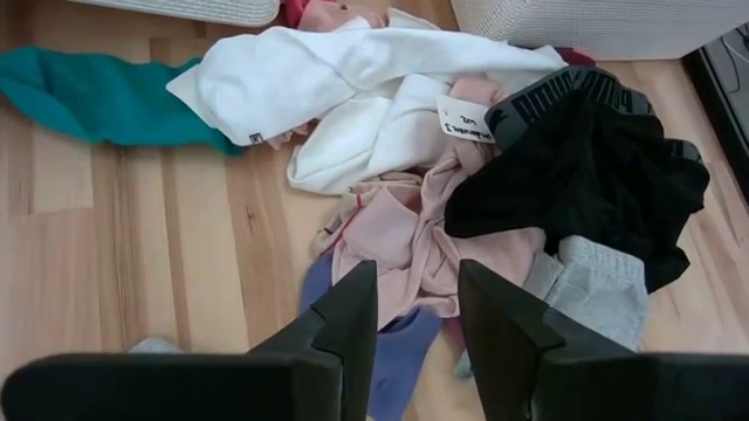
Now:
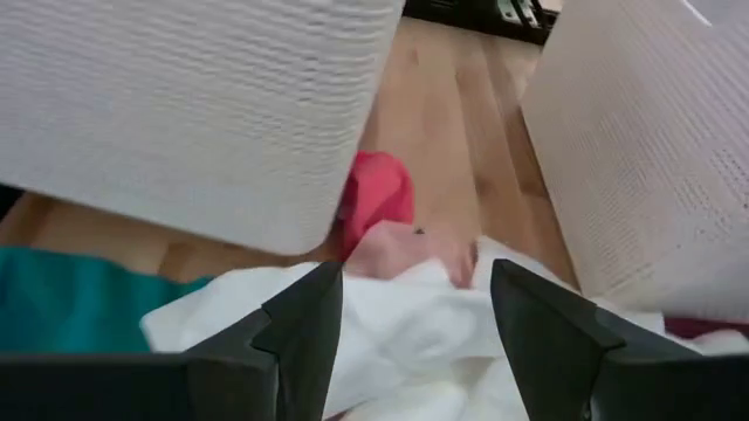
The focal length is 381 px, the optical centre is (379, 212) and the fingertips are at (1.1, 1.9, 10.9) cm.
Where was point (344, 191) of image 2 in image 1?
out of view
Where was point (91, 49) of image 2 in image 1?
out of view
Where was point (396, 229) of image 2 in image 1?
[327, 6]
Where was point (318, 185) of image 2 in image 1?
out of view
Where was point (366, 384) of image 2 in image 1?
[334, 94]
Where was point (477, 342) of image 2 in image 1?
[393, 65]
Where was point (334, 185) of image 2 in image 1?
out of view
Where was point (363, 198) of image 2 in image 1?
out of view
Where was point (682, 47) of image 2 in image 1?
out of view
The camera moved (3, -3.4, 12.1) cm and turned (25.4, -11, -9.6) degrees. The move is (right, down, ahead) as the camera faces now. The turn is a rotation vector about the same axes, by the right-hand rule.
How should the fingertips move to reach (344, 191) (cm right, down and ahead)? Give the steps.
Same point in image 1: out of view, so can't triangulate
Depth by eye ~ 24.5 cm
Right of the camera = (x - centre x) * depth / focal length = (344 - 379) * 24.5 / 381 = -2.3 cm
Down from the camera = (y - centre y) * depth / focal length = (191 - 212) * 24.5 / 381 = -1.4 cm
Offset = (right, down, depth) - fingertips = (-2.3, -1.4, 24.5) - (1.1, 1.9, 10.9) = (-3.4, -3.3, 13.6) cm
Between the fingers? no
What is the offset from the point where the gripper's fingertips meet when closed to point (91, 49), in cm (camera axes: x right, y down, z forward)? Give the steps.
Same point in image 1: out of view, so can't triangulate
Depth by eye ~ 13.0 cm
Right of the camera ~ -10.0 cm
Down from the camera ~ -5.6 cm
Offset = (right, down, depth) - fingertips = (-10.0, -5.6, 13.0) - (1.1, 1.9, 10.9) = (-11.1, -7.5, 2.1) cm
Between the fingers? no
